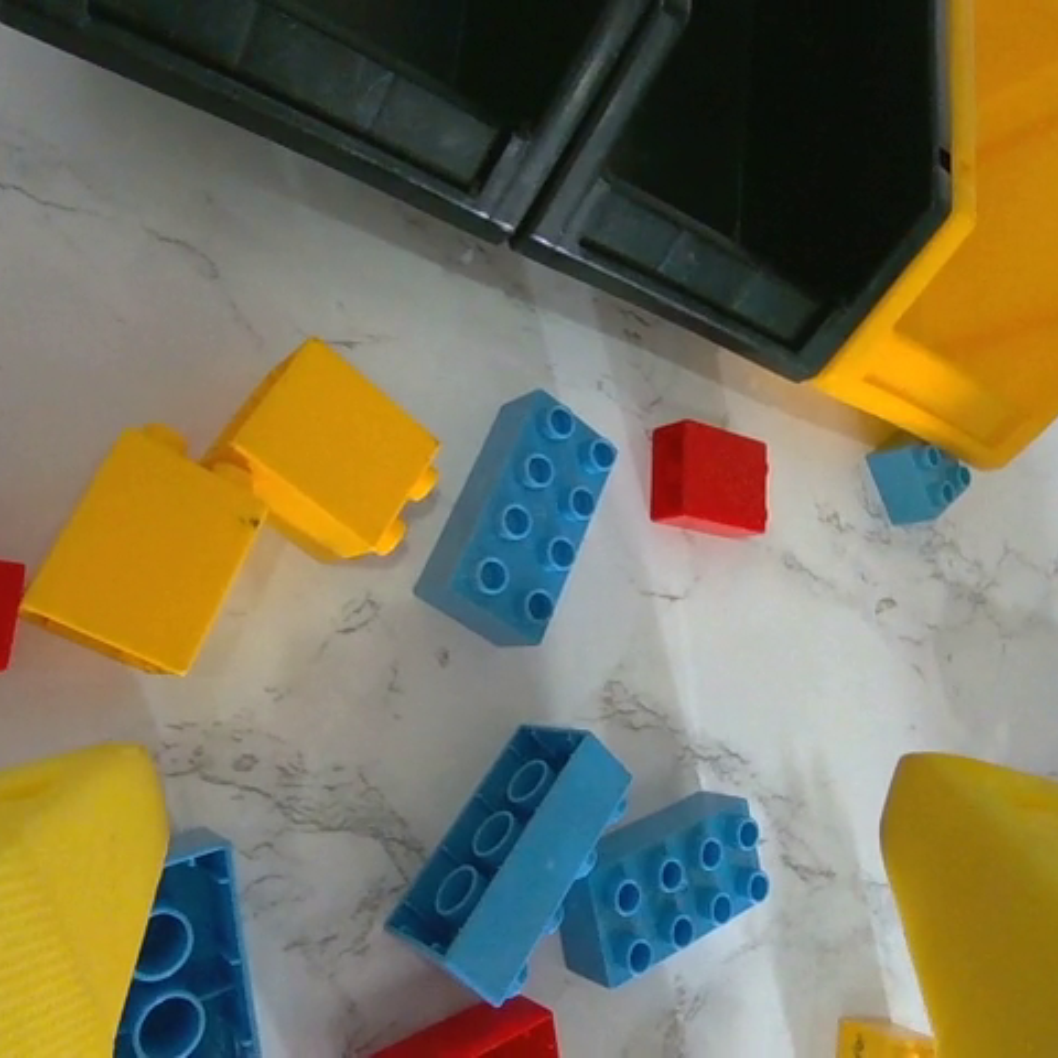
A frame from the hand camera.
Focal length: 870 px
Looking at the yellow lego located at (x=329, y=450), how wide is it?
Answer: 4.2 centimetres.
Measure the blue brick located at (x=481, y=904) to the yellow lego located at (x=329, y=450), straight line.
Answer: 10.7 centimetres.
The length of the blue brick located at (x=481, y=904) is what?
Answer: 6.3 centimetres.
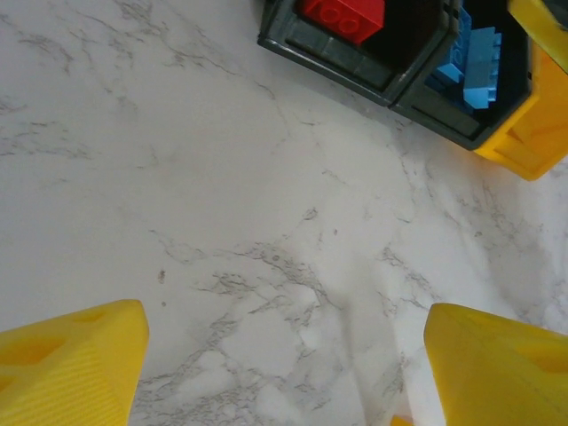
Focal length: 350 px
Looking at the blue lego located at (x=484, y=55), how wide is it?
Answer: 2.6 centimetres.
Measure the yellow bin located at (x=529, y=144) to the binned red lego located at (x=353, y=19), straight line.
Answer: 29.5 centimetres.
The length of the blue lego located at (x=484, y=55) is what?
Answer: 7.0 centimetres.
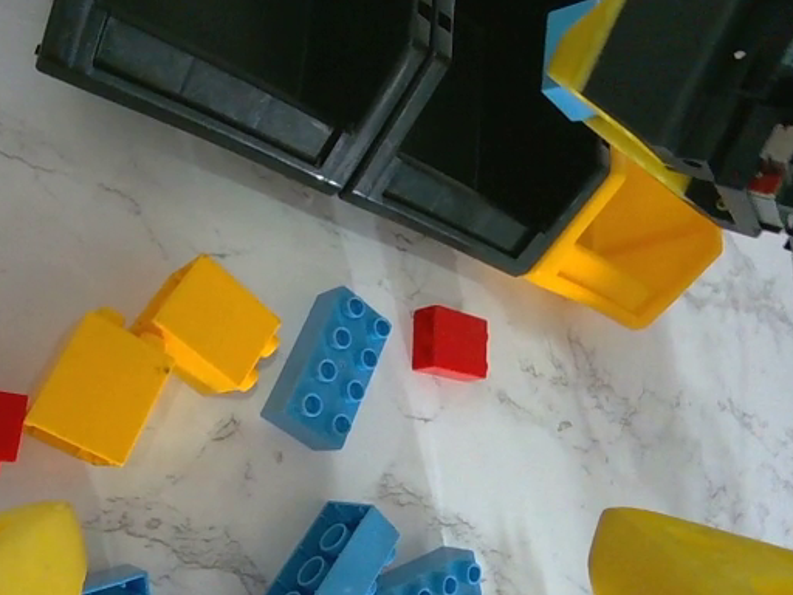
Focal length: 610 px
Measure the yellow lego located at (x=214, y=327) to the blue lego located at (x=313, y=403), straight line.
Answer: 5.5 centimetres.
